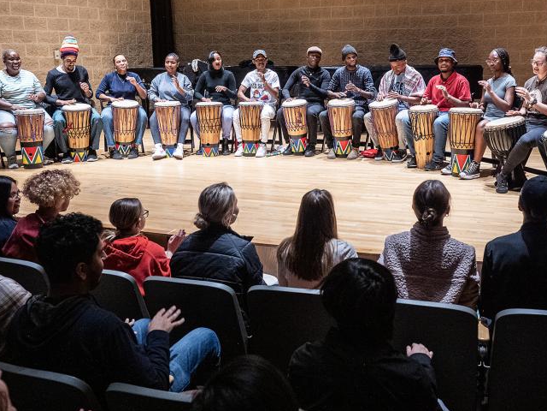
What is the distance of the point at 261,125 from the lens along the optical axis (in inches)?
282

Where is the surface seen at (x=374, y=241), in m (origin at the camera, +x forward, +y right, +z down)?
(3.78, 0.61, 0.21)

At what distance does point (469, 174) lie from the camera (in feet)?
18.4

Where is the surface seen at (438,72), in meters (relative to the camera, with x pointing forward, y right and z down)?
(7.97, 2.10, -1.70)

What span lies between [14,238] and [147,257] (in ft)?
2.23

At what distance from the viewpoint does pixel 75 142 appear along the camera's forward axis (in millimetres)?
6948

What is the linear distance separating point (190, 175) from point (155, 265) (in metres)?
3.27

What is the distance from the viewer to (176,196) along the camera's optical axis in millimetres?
5101

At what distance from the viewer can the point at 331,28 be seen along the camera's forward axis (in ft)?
31.5

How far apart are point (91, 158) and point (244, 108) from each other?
1.82 meters

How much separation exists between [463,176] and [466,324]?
12.9 feet

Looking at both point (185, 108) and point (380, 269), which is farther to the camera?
point (185, 108)

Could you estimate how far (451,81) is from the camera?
6.13 metres

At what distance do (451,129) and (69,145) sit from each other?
407 cm

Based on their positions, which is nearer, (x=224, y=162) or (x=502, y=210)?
(x=502, y=210)

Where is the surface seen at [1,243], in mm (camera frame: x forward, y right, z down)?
(3085, -1303, 180)

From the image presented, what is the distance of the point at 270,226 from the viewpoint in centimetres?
417

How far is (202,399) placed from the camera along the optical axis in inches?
40.9

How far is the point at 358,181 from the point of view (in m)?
5.56

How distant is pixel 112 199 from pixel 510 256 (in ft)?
11.4

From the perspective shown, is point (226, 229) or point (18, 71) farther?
point (18, 71)

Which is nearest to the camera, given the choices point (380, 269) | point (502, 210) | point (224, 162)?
point (380, 269)

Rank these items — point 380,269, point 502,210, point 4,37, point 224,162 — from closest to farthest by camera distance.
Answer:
point 380,269, point 502,210, point 224,162, point 4,37
